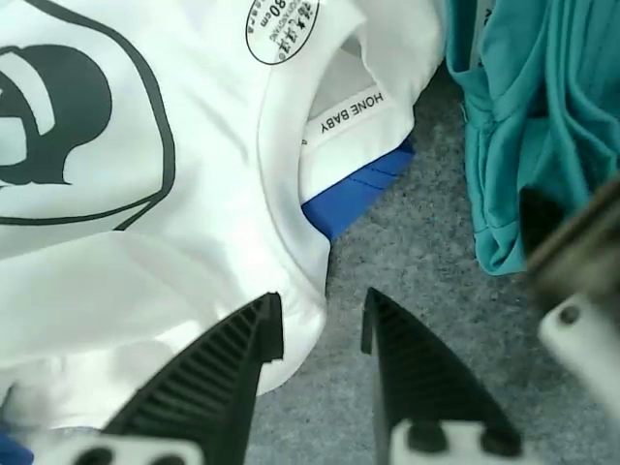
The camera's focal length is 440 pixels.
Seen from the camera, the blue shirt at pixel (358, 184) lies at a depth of 17.6 centimeters.
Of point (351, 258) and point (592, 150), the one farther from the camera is point (351, 258).
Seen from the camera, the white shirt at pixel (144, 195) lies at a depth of 16.4 centimeters.
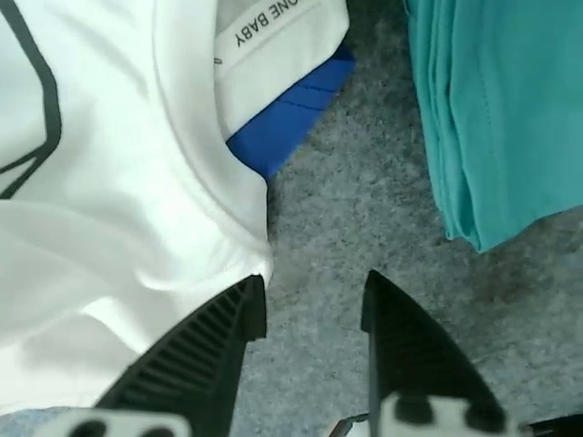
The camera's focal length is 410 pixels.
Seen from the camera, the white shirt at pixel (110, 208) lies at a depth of 13.3 centimeters.
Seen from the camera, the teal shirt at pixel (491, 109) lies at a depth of 13.9 centimeters.
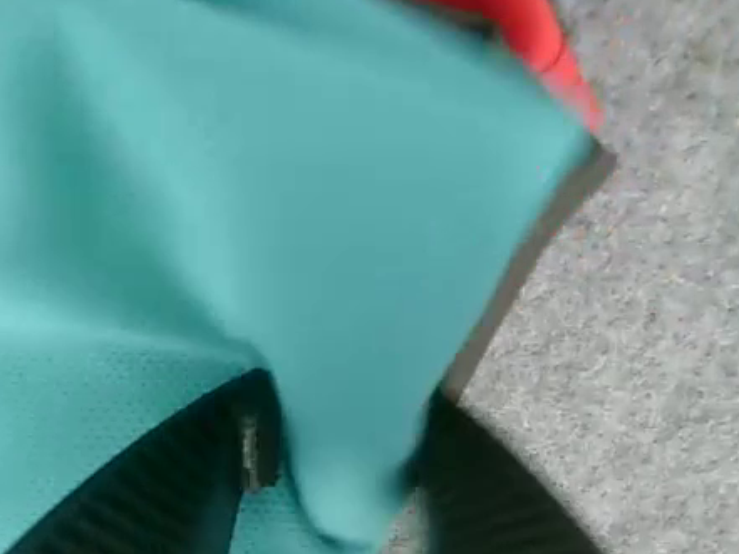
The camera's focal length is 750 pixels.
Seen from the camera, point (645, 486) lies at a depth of 20.2 centimeters.
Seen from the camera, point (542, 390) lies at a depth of 18.5 centimeters.
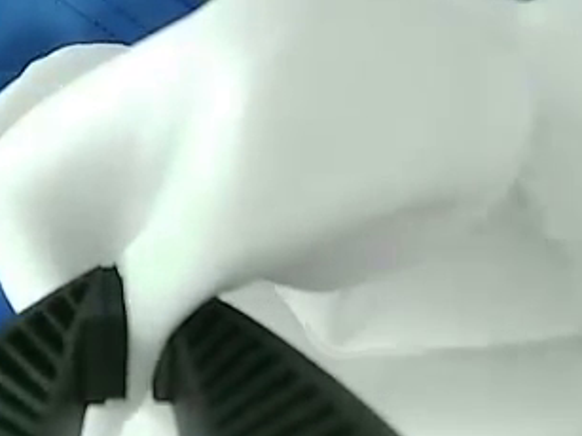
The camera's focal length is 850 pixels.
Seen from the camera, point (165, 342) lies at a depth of 12.2 centimeters.
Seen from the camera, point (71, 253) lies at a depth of 14.5 centimeters.
